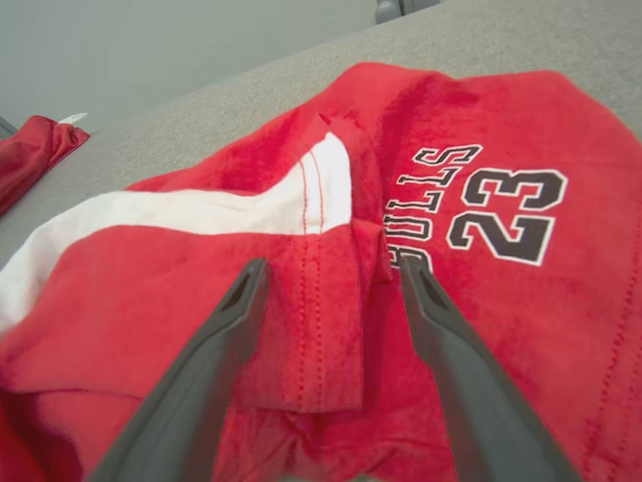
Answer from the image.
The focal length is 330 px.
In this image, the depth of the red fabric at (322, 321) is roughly 9.9 cm.
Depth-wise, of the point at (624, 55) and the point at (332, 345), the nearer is the point at (332, 345).
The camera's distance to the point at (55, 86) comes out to 75.8 cm.
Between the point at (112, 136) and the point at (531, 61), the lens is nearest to the point at (531, 61).
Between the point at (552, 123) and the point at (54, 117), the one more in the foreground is the point at (552, 123).
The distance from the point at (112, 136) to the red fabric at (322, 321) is 37.1 cm.
